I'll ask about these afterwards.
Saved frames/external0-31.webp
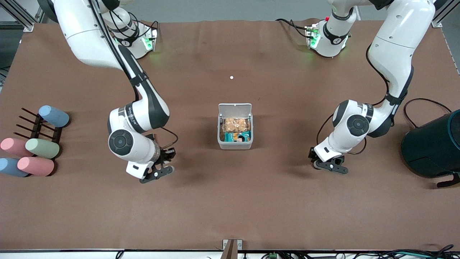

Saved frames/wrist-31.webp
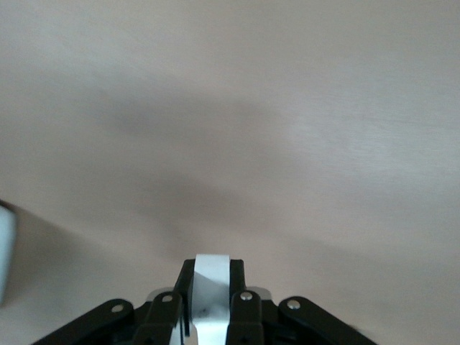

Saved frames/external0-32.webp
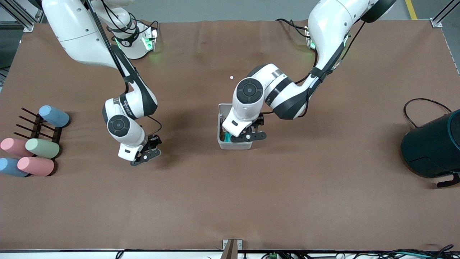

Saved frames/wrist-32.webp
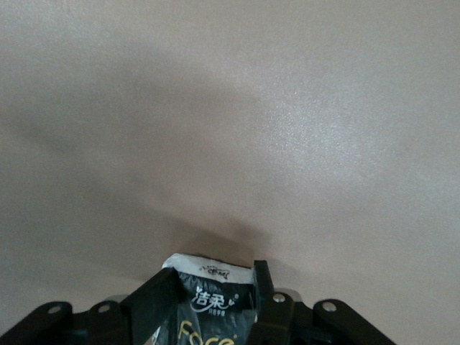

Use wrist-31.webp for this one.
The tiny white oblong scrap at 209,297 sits 5.1 inches from the camera.
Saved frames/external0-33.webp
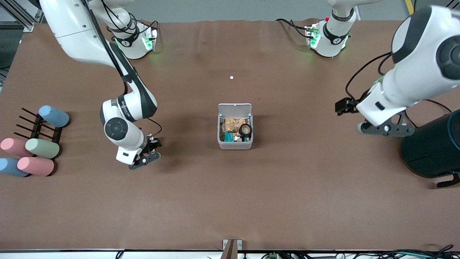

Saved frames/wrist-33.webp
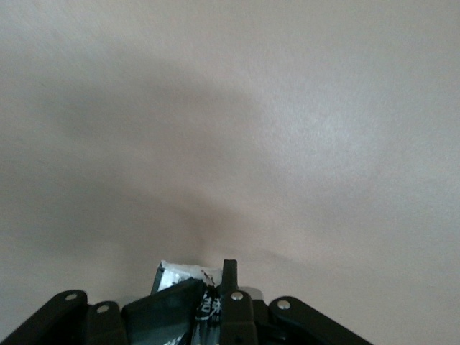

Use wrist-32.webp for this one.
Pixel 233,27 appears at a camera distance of 5.3 inches.
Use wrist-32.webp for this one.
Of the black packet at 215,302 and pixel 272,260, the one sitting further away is pixel 272,260.
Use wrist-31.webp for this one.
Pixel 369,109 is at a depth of 8.6 inches.
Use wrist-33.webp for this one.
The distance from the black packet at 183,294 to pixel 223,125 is 4.0 inches.
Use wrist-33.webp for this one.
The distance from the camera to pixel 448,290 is 8.0 inches.
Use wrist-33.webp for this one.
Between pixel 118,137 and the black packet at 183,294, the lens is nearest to the black packet at 183,294.
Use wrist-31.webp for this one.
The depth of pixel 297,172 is 9.3 inches.
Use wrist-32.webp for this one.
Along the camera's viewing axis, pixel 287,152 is 5.8 inches out.
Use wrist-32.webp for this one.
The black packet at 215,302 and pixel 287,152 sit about 3.3 inches from each other.
